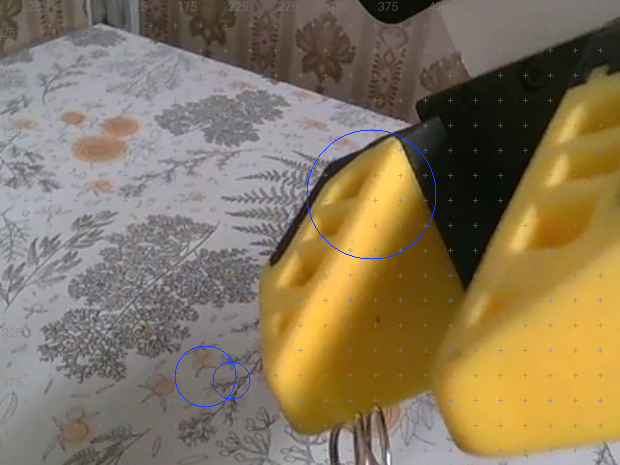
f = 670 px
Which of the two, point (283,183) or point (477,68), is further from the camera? point (283,183)
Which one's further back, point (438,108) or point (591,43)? point (438,108)
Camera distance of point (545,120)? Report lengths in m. 0.139
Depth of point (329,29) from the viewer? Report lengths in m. 0.702
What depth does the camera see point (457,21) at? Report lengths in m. 0.148
